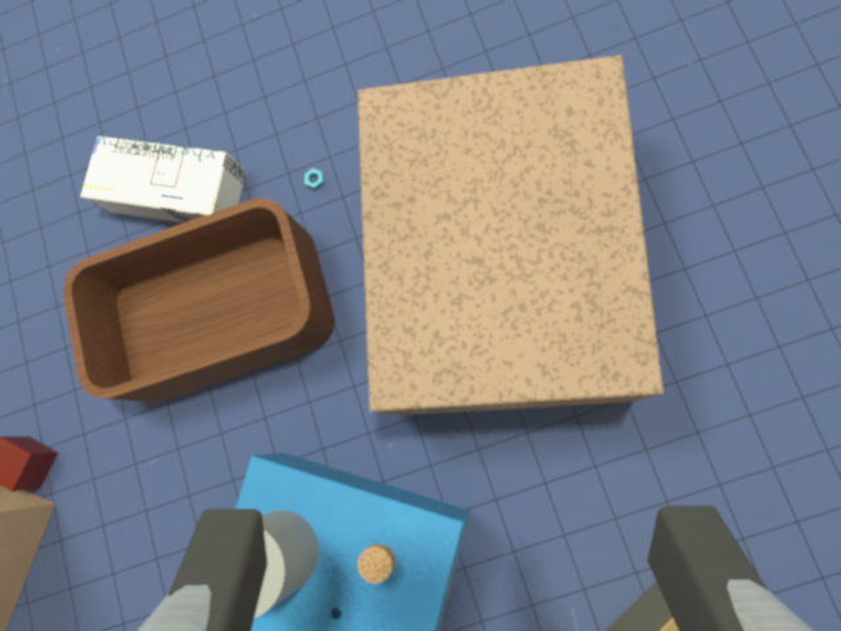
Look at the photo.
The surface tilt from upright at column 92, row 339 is 0°.
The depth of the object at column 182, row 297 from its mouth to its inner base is 38 mm.
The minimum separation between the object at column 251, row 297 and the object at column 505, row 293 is 33 mm.
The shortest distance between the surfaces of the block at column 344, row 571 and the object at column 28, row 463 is 125 mm.
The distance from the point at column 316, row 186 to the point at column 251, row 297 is 71 mm.
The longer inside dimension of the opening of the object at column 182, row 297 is 113 mm.
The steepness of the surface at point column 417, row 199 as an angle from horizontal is 0°.
